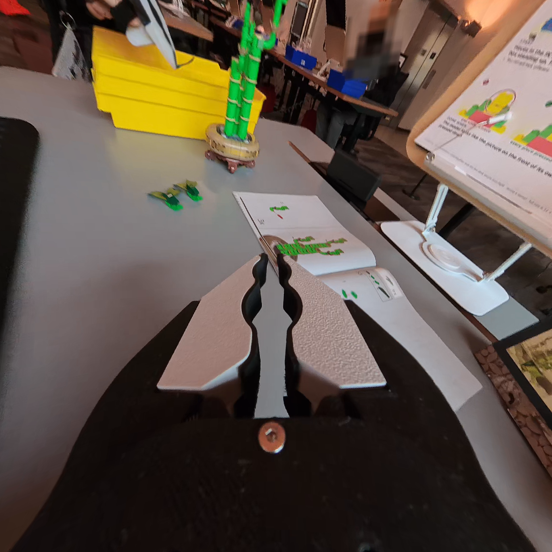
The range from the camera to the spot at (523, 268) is 244.4 cm.
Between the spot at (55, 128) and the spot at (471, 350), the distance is 68.2 cm.
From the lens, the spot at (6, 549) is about 11.1 cm away.
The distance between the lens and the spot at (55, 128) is 35.9 cm.
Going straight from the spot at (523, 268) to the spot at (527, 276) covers 15.6 cm.
